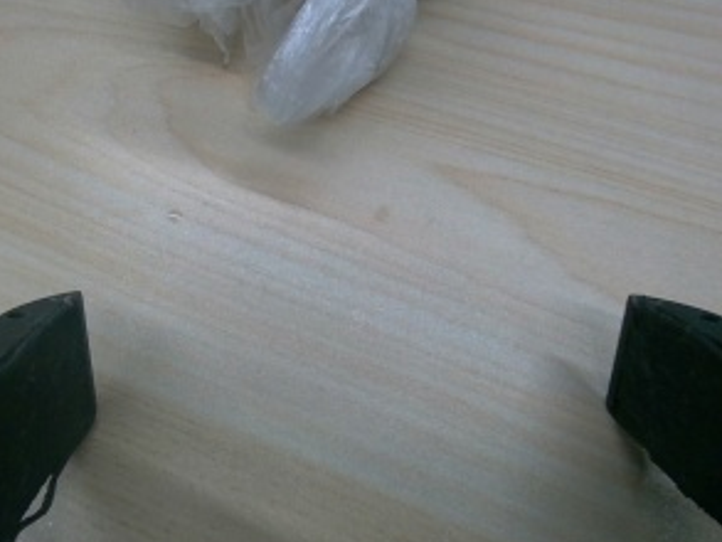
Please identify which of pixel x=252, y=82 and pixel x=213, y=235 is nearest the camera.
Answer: Pixel x=213, y=235.
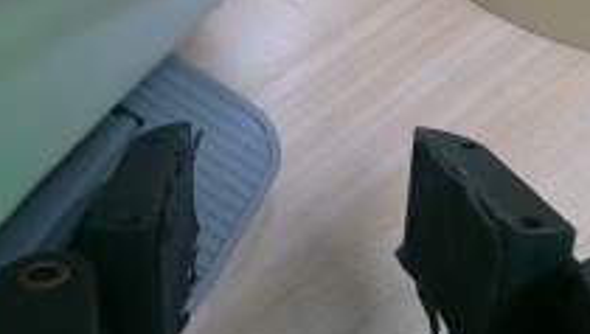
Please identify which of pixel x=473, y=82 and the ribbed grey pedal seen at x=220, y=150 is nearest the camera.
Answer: The ribbed grey pedal seen at x=220, y=150.
